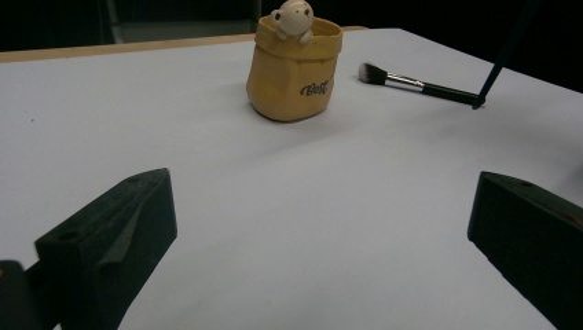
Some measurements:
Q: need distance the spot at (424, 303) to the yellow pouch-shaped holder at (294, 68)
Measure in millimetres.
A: About 190 mm.
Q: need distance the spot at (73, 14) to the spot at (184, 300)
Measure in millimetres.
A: About 1714 mm.
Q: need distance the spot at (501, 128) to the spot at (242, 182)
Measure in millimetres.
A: About 286 mm.
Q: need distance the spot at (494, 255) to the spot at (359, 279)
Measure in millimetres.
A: About 88 mm.
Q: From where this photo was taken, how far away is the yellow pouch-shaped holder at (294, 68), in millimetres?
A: About 247 mm.
